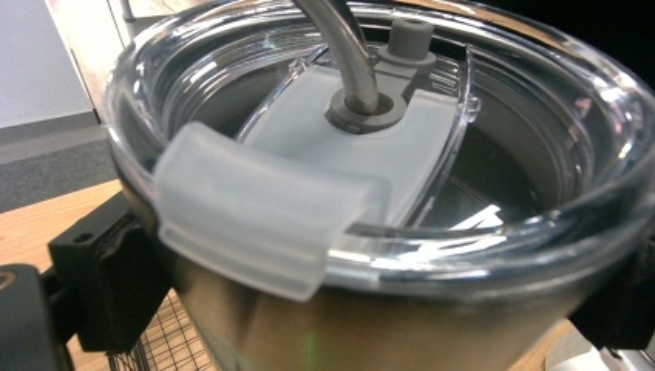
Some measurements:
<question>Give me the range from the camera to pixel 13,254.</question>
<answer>approximately 13in</answer>
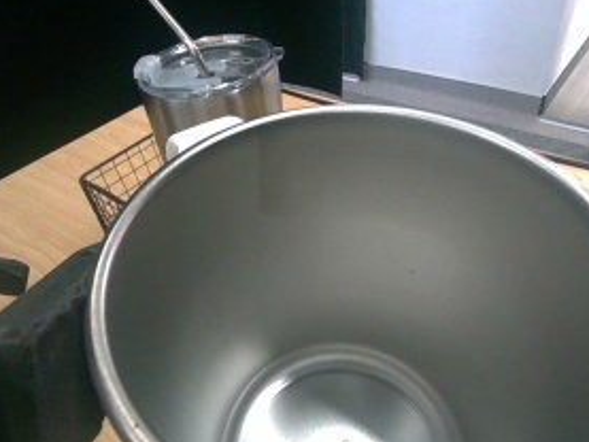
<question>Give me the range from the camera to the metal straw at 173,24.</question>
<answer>approximately 11in</answer>
